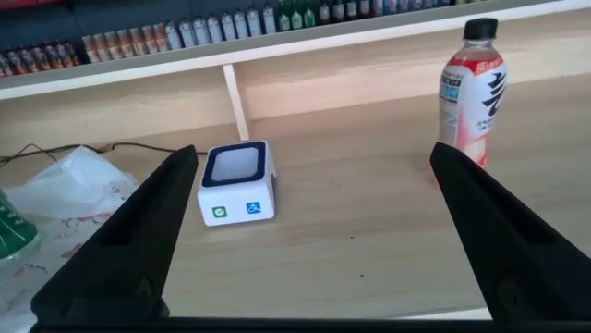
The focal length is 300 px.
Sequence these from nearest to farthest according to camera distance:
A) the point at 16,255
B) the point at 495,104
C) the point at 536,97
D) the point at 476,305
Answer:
the point at 476,305 → the point at 495,104 → the point at 16,255 → the point at 536,97

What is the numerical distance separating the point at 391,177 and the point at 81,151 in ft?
1.58

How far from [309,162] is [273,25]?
1731mm

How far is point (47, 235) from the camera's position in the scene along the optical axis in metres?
0.43

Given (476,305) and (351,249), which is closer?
(476,305)

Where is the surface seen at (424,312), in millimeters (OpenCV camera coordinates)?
(115, 129, 268)

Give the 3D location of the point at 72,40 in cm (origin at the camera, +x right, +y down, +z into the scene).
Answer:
(-151.3, -86.4, 201.5)

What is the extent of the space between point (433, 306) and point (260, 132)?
1.413 ft

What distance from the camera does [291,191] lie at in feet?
1.43

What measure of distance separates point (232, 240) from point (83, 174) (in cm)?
27.9

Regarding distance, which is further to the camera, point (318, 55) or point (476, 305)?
point (318, 55)

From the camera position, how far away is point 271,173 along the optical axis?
16.05 inches

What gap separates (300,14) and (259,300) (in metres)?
1.96

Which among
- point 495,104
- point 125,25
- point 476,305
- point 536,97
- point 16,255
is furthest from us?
point 125,25

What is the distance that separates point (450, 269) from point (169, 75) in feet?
1.97

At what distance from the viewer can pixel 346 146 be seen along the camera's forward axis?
514mm

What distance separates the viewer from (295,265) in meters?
0.33

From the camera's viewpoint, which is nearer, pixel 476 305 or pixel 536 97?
pixel 476 305

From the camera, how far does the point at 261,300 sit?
299 millimetres

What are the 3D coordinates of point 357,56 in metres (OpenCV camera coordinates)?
(0.124, -0.221, 0.600)

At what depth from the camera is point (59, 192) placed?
469 mm

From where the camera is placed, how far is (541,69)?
24.80 inches

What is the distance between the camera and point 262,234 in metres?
0.37
